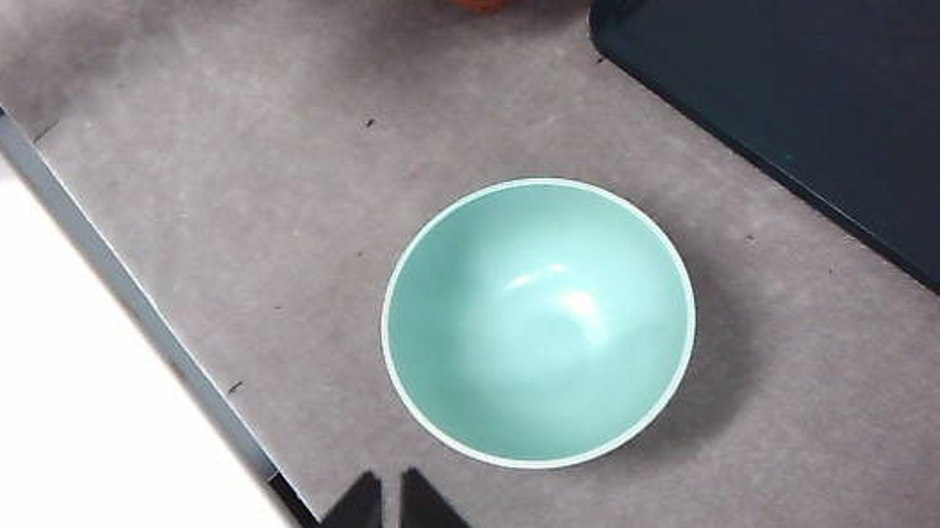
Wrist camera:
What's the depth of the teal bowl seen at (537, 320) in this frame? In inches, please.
The camera is 14.5 in from the teal bowl seen at (537, 320).

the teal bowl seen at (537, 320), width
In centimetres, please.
Somewhere near 11.8 cm.

